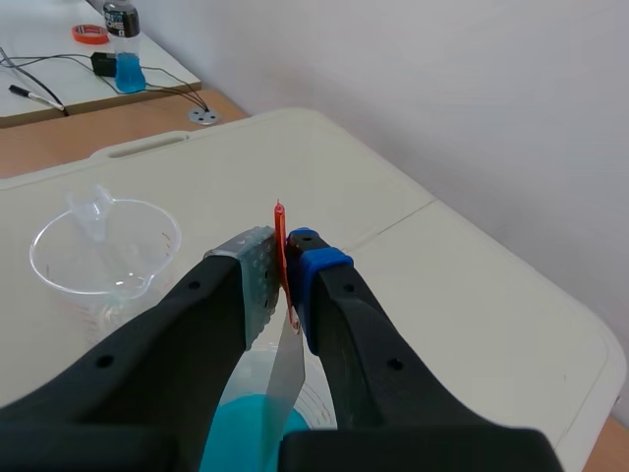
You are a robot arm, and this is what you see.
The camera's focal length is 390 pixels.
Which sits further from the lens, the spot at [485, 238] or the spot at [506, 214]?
spot at [506, 214]
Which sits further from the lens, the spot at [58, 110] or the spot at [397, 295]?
spot at [58, 110]
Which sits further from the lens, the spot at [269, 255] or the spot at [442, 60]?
spot at [442, 60]
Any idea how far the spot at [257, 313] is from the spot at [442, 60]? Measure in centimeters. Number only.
57.7
